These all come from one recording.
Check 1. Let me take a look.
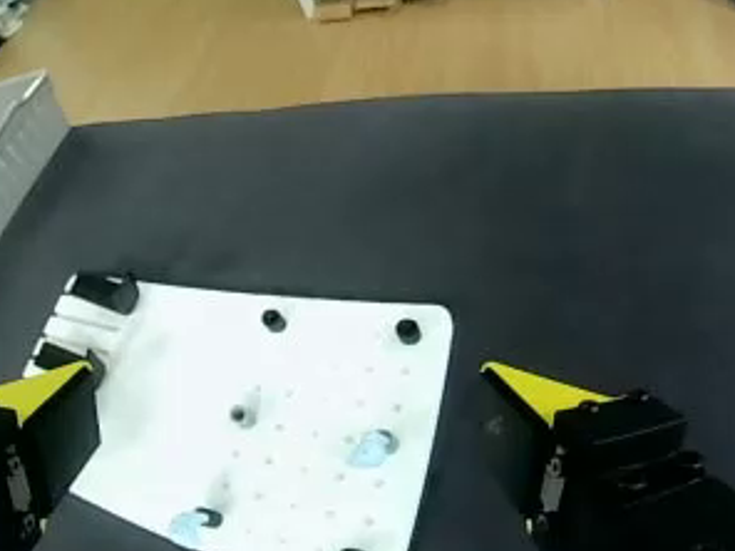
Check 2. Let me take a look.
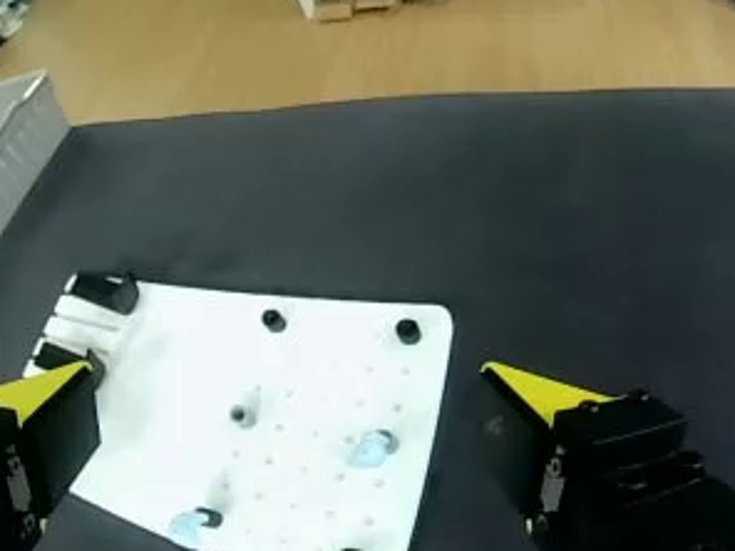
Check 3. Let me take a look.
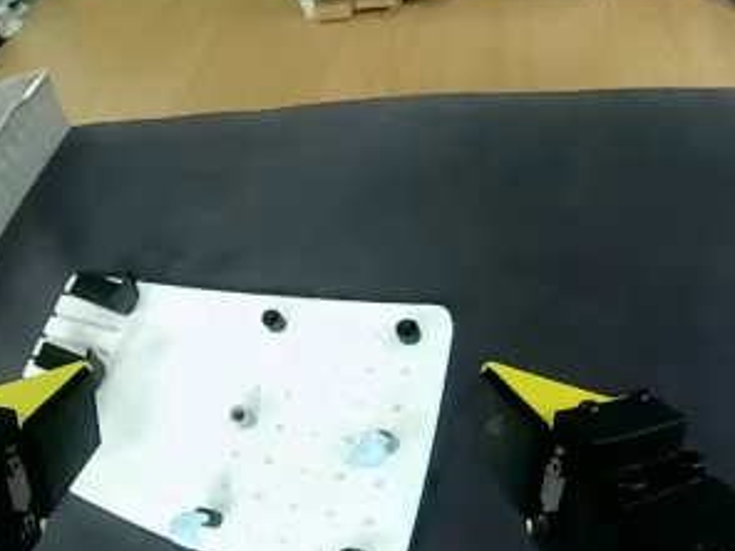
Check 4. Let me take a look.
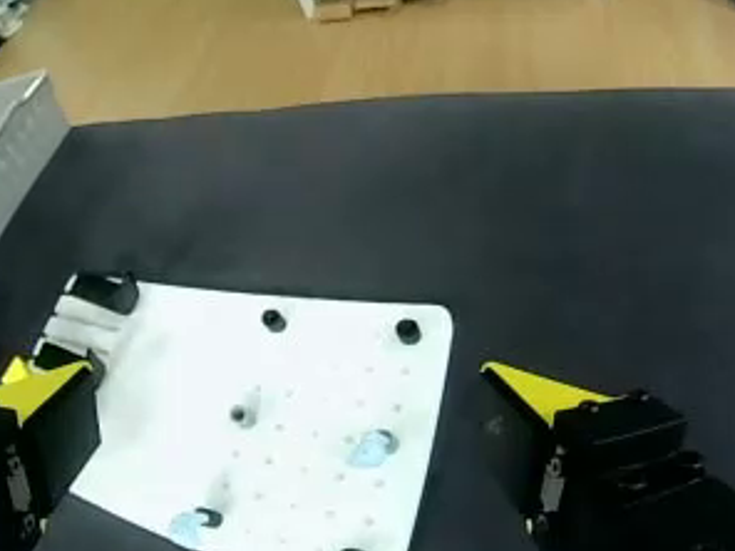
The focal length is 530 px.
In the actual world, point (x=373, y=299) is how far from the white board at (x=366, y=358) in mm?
about 40 mm
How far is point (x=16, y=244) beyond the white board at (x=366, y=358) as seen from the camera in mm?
about 157 mm
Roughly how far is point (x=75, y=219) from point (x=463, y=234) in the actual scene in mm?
about 348 mm
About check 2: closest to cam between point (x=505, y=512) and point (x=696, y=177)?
point (x=505, y=512)
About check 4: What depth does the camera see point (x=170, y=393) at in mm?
about 302 mm
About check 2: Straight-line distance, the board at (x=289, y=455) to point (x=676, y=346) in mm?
about 209 mm
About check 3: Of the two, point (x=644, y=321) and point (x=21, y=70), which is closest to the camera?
point (x=644, y=321)
